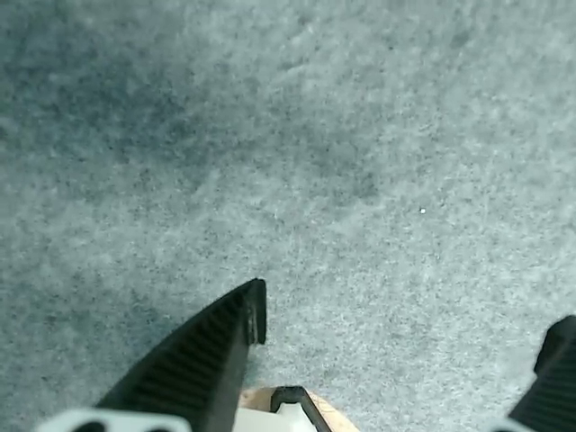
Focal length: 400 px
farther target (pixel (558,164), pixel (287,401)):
Pixel (287,401)
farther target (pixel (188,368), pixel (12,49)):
Pixel (12,49)
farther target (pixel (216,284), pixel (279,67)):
Pixel (216,284)
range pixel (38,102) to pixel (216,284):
10.4 cm
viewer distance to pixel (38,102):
16.2 cm
